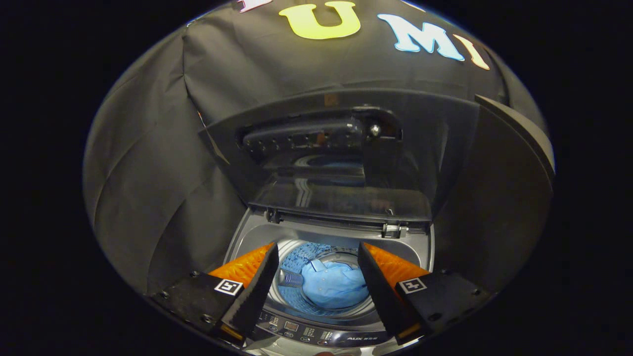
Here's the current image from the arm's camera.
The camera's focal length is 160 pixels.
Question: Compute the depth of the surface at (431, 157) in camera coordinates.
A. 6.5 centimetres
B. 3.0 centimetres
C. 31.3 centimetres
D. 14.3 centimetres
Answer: D

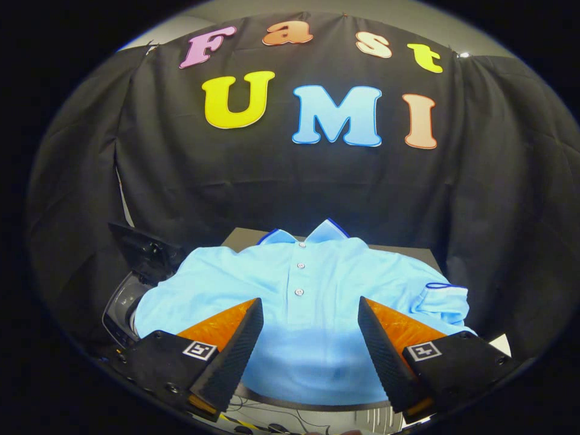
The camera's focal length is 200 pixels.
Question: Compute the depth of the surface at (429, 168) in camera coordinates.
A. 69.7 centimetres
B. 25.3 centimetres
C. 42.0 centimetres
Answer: A

